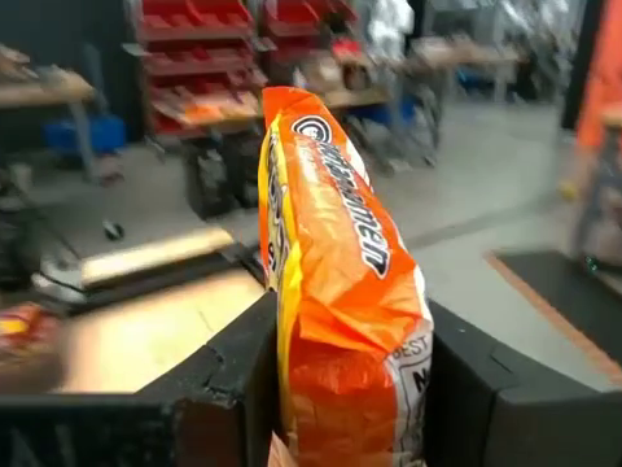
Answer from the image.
What's the front-to-back distance from the spot at pixel x=442, y=426 to the spot at pixel x=136, y=105, relative to the camera? In metres, please. 3.97
i need the depth for the spot at pixel x=463, y=286
In metres, please. 2.15
Is the spot at pixel x=329, y=103 less than 2 meters away from where the picture was taken? No
How far do you reckon the spot at pixel x=136, y=105 is from the spot at pixel x=513, y=328? In metres, please. 3.80
From the camera's point of view, is the spot at pixel x=64, y=74 more than 1 meter away? Yes
How far is the spot at pixel x=442, y=426 located from the spot at pixel x=329, y=103? In metres, please. 3.38
What depth would a depth sensor at the camera report for the spot at pixel x=513, y=328? In metres, please. 1.86
Find the depth of the spot at pixel x=564, y=371. In metres, please. 1.64
